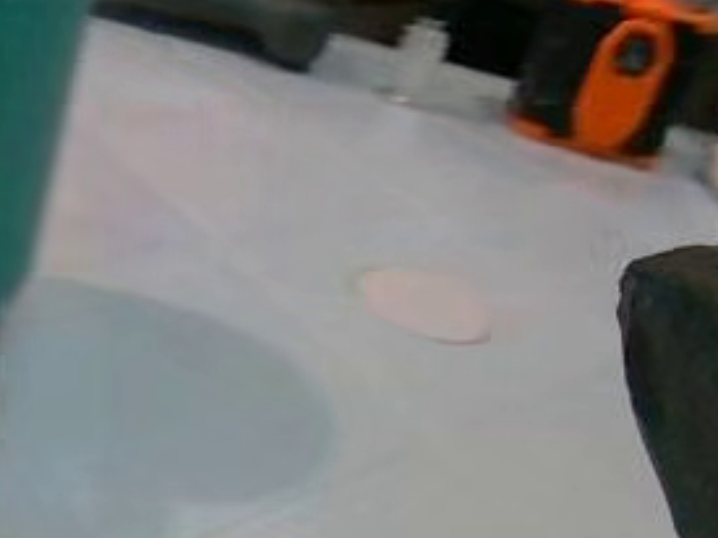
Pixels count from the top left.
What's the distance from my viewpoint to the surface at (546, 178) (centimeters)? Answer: 53 cm.
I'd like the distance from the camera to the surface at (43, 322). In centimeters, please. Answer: 27 cm.
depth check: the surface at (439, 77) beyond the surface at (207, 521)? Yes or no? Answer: Yes.
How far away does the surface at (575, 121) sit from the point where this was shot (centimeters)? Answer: 57 cm.
